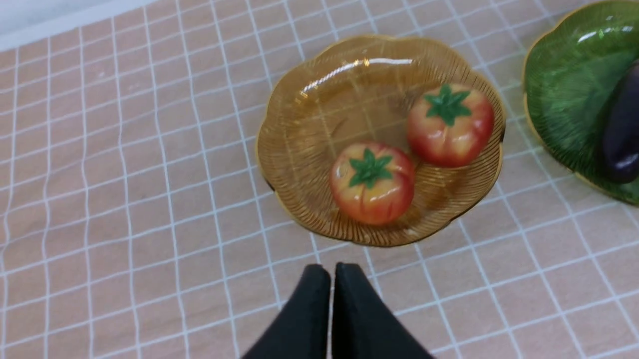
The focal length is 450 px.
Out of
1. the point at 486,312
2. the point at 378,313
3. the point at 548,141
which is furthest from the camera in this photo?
the point at 548,141

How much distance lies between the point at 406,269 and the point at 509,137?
179mm

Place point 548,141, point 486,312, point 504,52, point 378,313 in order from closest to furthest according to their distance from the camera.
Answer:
1. point 378,313
2. point 486,312
3. point 548,141
4. point 504,52

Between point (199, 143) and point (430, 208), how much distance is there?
27.7 centimetres

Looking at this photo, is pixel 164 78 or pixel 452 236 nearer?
pixel 452 236

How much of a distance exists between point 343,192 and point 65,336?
321 mm

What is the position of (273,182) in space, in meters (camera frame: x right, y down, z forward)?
(-0.049, -0.003, 0.458)

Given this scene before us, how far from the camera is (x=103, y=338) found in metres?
0.45

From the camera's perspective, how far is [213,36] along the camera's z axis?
0.60 m

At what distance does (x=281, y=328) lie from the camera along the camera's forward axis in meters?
0.08

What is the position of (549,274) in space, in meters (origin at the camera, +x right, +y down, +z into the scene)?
(0.206, 0.081, 0.410)

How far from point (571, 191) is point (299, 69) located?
0.31 m

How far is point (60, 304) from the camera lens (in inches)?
18.78

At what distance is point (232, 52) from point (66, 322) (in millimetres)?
367

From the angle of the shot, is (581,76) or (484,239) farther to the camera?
(581,76)

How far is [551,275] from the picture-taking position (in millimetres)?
409

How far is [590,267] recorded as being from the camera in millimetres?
407

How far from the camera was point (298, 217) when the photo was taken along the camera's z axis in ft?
1.44

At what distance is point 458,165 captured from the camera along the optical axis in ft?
1.42

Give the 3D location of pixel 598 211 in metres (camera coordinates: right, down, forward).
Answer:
(0.259, 0.025, 0.424)

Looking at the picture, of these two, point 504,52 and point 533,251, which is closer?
point 533,251

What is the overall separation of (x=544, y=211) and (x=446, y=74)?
0.17 metres

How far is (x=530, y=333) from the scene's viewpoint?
392mm
